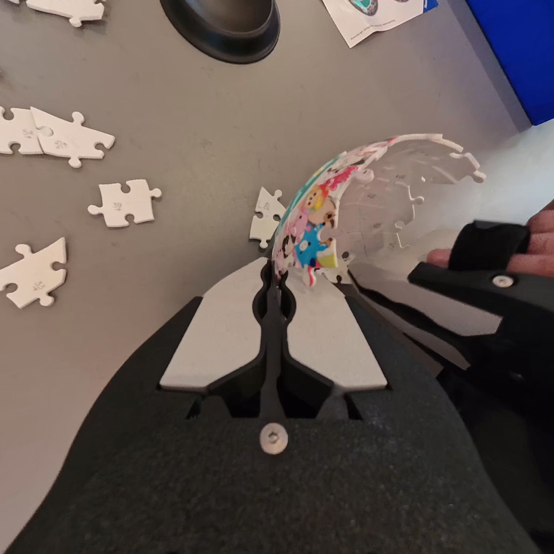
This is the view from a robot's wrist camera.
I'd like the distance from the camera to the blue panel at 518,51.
26.7 cm
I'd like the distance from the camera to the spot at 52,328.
13.3 cm
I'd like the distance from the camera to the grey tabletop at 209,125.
17.0 cm
